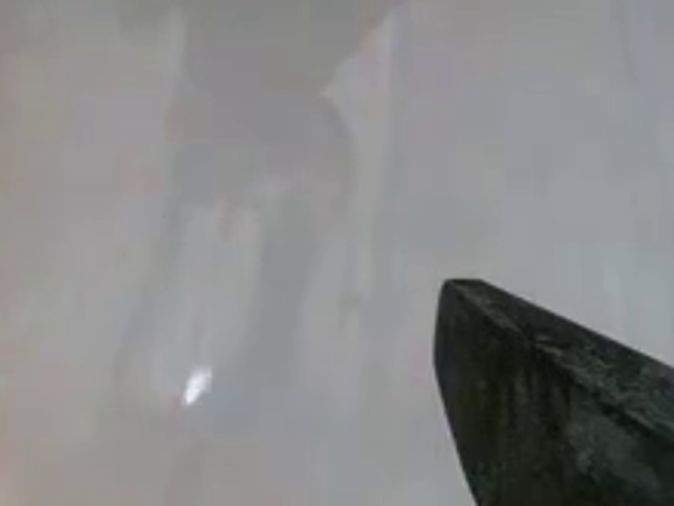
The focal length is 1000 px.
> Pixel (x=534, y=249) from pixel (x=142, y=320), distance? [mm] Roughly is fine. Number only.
123
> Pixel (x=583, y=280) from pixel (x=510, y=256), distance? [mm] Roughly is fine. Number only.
22
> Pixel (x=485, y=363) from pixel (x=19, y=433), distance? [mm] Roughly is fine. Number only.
200
